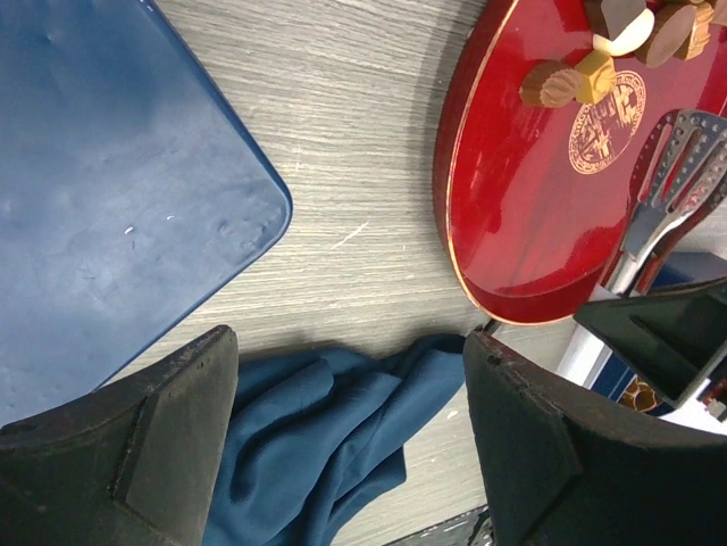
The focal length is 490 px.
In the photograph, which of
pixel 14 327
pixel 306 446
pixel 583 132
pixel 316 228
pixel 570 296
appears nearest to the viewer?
pixel 14 327

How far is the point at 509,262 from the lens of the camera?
0.36 meters

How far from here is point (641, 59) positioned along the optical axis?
0.31 metres

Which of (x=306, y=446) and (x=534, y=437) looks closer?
(x=534, y=437)

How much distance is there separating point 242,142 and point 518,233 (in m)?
0.22

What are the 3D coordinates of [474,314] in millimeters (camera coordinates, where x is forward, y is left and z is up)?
(381, -86, -32)

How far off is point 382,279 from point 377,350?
62 millimetres

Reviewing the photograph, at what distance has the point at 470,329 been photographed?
0.39 metres

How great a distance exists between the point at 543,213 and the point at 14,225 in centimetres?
31.4

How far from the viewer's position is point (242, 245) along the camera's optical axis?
238 mm

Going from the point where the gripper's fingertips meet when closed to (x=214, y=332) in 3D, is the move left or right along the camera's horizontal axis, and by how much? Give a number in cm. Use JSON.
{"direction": "left", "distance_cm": 3.7}

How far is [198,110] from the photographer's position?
0.20 metres

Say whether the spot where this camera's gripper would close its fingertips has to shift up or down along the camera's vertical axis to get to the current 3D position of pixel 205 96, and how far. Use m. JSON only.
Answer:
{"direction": "up", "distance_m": 0.090}

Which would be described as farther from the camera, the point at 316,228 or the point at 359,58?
the point at 316,228

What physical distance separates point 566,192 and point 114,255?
29.6 centimetres

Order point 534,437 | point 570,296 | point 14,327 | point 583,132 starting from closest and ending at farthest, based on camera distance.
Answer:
point 534,437 < point 14,327 < point 583,132 < point 570,296

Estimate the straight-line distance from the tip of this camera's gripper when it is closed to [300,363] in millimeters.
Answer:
153

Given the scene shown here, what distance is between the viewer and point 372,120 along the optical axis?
0.815ft

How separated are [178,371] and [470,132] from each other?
22.8cm

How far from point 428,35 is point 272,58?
8.1 centimetres

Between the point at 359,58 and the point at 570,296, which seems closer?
the point at 359,58

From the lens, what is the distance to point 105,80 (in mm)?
176

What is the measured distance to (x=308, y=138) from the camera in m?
0.24

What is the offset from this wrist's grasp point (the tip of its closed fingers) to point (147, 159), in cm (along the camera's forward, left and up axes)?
(4.8, 8.3, 6.5)

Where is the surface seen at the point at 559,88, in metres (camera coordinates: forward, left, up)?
(0.275, -0.109, 0.103)

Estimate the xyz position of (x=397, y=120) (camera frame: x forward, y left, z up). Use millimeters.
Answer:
(256, -17, 79)

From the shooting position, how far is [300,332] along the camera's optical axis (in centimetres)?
30.1
